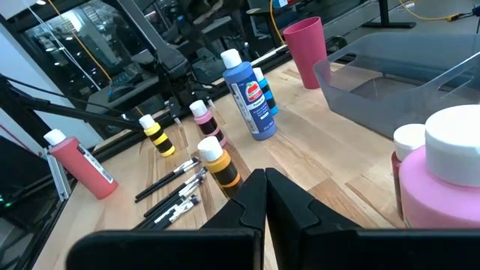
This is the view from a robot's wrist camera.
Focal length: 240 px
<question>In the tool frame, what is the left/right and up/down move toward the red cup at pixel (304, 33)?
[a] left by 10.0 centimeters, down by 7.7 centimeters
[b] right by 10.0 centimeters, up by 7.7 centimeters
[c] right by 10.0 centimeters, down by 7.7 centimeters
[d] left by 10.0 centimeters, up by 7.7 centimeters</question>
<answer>b</answer>
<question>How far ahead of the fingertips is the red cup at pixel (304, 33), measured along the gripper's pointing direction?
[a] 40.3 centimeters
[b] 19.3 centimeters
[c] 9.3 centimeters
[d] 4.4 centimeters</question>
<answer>a</answer>
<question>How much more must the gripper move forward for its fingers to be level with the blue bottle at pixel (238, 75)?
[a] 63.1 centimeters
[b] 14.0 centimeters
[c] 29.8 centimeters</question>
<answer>c</answer>
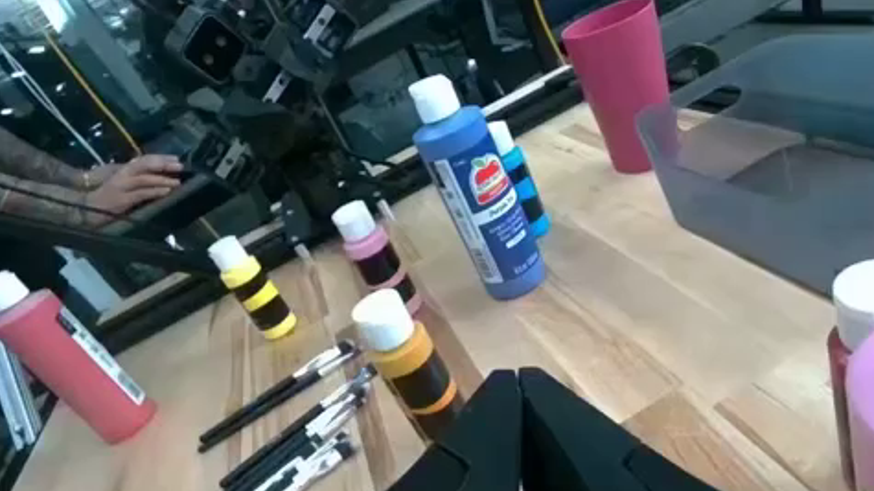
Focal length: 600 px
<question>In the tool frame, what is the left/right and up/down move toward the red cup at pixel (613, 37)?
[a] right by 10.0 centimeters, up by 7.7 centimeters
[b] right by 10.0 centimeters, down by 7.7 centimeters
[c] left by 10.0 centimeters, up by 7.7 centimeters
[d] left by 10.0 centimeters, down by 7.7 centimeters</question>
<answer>a</answer>
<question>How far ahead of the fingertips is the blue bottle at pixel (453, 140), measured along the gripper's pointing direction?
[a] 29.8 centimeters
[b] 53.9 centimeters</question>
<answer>a</answer>
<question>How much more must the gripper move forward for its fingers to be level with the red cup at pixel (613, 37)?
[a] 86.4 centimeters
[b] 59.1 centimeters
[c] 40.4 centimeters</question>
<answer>c</answer>
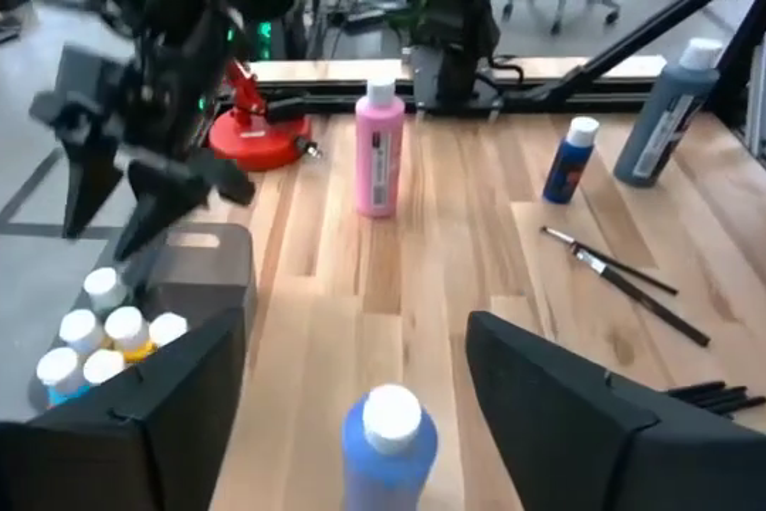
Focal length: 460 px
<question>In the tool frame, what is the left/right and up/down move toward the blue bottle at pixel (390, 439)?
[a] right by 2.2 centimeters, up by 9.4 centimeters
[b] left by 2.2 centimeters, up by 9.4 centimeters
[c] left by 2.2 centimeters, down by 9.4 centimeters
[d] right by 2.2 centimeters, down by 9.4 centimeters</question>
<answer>d</answer>
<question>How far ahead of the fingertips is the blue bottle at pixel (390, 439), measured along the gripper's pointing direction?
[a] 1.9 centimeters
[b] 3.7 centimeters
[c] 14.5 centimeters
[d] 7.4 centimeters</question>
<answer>d</answer>
